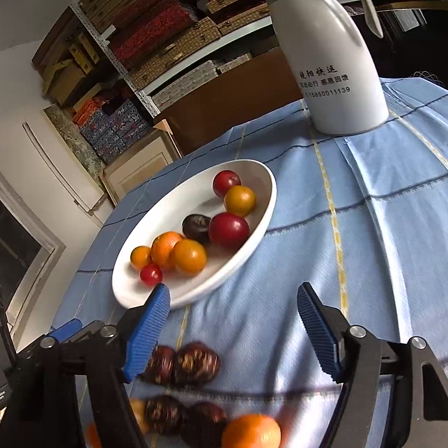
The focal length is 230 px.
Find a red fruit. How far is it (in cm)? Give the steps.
Pixel: (227, 228)
Endpoints: (222, 246), (234, 215)
Span in pixels = sqrt((234 - 222)^2 + (246 - 215)^2) = 33 px
Physical span: about 3.3 cm
Depth = focal length * physical span / span in pixels = 230 * 3.3 / 33 = 23.0 cm
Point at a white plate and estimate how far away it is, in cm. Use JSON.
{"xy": [192, 197], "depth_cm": 37.9}
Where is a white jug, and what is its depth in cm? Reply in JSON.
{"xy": [324, 48], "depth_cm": 21.8}
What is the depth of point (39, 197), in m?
0.998
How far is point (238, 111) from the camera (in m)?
1.039
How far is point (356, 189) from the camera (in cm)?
21.7
